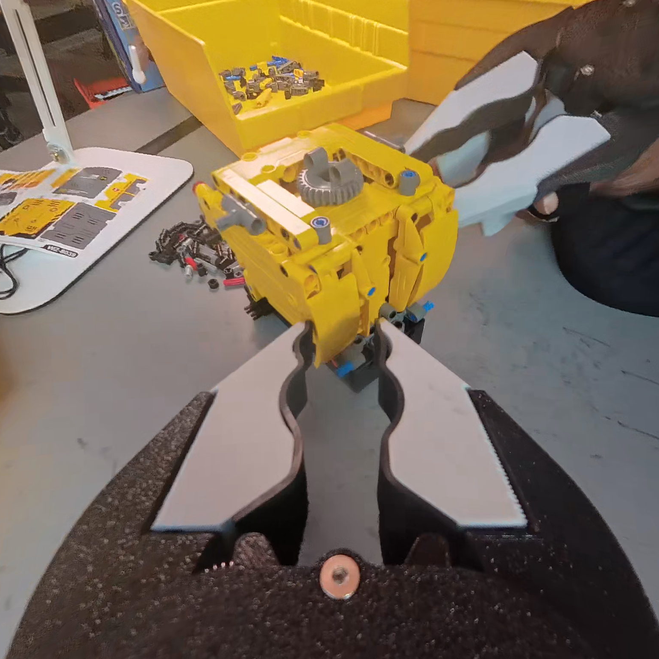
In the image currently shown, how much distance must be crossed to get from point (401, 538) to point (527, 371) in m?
0.125

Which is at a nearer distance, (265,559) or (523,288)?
(265,559)

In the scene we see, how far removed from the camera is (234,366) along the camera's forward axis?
0.224 meters

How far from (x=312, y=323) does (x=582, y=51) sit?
197 millimetres

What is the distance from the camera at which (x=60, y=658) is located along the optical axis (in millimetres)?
45

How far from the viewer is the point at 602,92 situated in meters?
0.173

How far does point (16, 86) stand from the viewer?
248.2 cm

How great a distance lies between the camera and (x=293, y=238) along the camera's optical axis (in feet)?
0.420

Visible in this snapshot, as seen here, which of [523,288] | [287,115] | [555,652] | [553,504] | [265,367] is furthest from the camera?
[287,115]

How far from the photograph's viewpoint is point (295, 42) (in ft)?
1.772

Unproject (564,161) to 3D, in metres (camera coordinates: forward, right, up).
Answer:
(0.169, 0.115, 0.080)

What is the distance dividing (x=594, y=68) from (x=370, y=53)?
1.060 ft

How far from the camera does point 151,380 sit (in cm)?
22.3

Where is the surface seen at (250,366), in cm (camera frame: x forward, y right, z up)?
(10.6, -2.4, -1.2)

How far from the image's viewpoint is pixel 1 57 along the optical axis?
2.561 metres

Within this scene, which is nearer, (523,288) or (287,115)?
(523,288)

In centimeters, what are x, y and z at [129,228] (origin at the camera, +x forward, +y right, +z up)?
(32.4, -17.6, 8.5)

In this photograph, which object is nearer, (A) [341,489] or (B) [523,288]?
(A) [341,489]

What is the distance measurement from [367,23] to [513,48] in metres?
0.286

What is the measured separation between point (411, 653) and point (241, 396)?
68 millimetres

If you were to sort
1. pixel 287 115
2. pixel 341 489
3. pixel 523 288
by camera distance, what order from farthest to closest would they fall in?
1. pixel 287 115
2. pixel 523 288
3. pixel 341 489

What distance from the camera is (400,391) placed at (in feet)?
0.311

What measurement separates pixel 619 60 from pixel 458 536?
23.4cm
